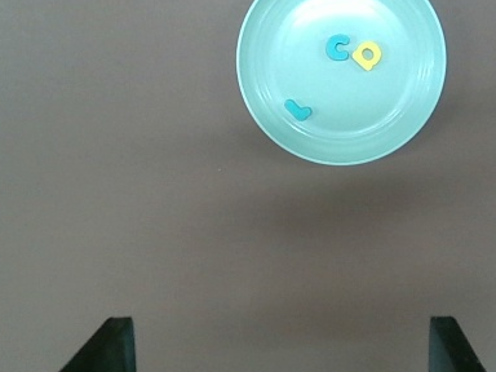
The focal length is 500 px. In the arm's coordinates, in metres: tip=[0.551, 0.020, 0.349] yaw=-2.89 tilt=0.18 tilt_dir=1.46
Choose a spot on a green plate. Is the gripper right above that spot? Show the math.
Green plate: at (341, 48)
Going straight down, the gripper lands at: (327, 111)
Error right in the image ≈ 0.015 m
Error up in the image ≈ 0.061 m
Image right, in the arm's axes = (cos(yaw), sin(yaw)) = (cos(-2.89), sin(-2.89)) = (-0.969, -0.249)
Image up, in the arm's axes = (-sin(yaw), cos(yaw)) = (0.249, -0.969)
Move = error right × image right + error up × image up = 0.015 × (-0.969, -0.249) + 0.061 × (0.249, -0.969) = (0.001, -0.063) m
New position = tip + move = (0.551, 0.020) + (0.001, -0.063) = (0.552, -0.043) m
Distance to move = √(0.001² + (-0.063)²) = 0.063 m
Lined up (within 0.02 m)? 0.063 ≥ 0.02, so no
